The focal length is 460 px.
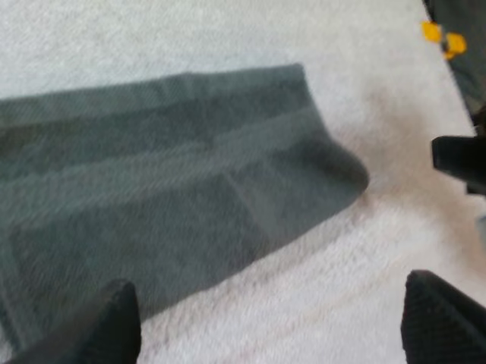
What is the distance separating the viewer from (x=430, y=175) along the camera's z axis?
1.642 ft

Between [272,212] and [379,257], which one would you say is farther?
[379,257]

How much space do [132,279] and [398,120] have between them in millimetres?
338

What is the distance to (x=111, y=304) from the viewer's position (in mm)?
85

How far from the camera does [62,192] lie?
251 millimetres

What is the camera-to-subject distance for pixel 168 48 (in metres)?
0.320

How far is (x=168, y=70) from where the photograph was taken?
1.037ft

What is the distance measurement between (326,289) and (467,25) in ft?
2.926

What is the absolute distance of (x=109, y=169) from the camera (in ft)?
0.891

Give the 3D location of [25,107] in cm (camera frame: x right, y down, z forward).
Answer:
(-12.2, -4.4, 25.0)

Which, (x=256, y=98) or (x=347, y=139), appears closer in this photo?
(x=256, y=98)

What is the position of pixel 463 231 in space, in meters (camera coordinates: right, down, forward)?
(0.232, 0.046, 0.515)

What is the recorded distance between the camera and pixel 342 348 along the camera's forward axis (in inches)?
14.02

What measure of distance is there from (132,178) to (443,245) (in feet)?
1.123

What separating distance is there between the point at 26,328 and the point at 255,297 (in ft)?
0.469

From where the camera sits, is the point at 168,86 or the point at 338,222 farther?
the point at 338,222

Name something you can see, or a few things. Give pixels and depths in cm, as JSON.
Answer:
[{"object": "folded towel", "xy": [174, 174], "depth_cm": 29.9}]

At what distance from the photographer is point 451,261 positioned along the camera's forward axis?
484 mm
